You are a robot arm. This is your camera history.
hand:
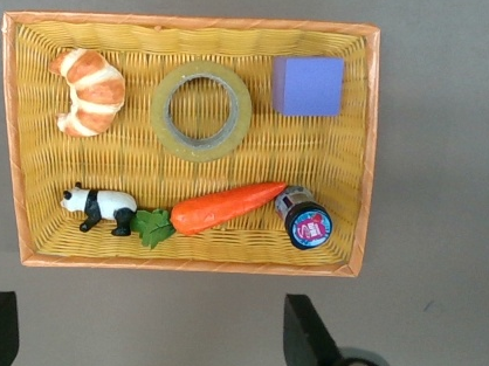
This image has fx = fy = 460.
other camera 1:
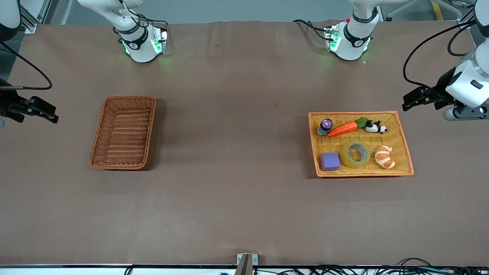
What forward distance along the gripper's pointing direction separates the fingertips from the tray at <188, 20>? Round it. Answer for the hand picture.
32 centimeters
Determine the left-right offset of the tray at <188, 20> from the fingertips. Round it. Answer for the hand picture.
2 centimeters right
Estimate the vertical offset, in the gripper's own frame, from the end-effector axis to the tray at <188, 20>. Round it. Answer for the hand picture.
17 centimeters up
